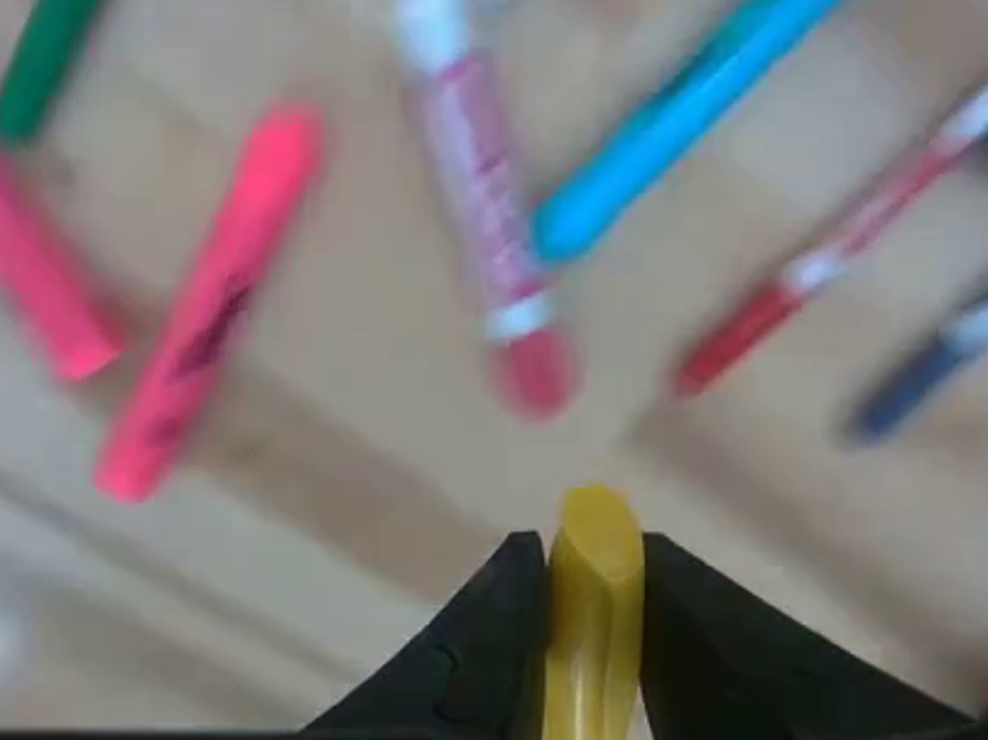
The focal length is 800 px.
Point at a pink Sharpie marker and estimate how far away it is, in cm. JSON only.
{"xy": [280, 160], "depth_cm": 20.5}
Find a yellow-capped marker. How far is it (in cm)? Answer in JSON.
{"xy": [596, 552], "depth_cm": 9.5}
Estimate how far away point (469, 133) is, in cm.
20.8
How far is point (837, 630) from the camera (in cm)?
29.1
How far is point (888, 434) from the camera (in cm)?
26.1
